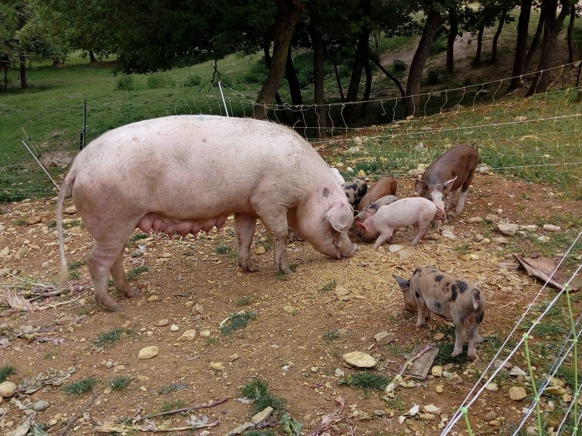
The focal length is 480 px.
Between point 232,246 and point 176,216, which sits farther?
point 232,246

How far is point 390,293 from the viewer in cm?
496

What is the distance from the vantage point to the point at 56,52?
24141 mm

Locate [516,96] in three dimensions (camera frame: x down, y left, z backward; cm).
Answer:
(-391, -726, -1559)

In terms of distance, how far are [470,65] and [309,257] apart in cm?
2083

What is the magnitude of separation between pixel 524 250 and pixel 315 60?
32.2ft

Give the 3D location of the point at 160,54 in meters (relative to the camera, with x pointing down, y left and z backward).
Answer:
(-4.27, 3.41, -12.65)

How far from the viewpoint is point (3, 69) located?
95.1 ft

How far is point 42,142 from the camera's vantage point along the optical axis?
1582 centimetres

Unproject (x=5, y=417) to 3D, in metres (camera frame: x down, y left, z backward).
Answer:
(1.57, 2.24, -3.80)

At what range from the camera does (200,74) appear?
27328mm

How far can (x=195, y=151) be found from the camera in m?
4.92

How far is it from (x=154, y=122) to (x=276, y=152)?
4.26 feet

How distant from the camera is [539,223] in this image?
248 inches

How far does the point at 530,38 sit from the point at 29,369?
27.0 meters

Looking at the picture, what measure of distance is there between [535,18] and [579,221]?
2714 centimetres

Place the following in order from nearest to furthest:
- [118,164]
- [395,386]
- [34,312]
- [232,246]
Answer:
[395,386]
[118,164]
[34,312]
[232,246]

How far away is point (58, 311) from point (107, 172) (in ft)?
6.29

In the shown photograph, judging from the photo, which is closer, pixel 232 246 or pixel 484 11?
pixel 232 246

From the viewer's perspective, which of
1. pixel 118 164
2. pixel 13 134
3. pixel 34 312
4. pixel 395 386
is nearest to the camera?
pixel 395 386

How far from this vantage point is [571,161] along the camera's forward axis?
8.24 m

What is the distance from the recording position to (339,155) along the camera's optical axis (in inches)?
400

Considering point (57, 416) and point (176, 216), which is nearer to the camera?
point (57, 416)
